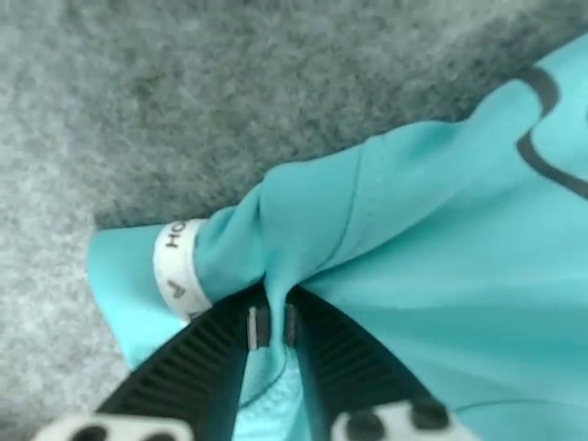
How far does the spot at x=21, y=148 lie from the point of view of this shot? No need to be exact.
Approximately 0.09 m.

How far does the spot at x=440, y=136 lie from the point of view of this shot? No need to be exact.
Approximately 0.09 m.

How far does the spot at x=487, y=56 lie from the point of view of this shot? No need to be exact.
Approximately 0.09 m.

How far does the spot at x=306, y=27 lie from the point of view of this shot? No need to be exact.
Approximately 0.08 m.

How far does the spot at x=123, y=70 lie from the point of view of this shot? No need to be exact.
Approximately 0.09 m.

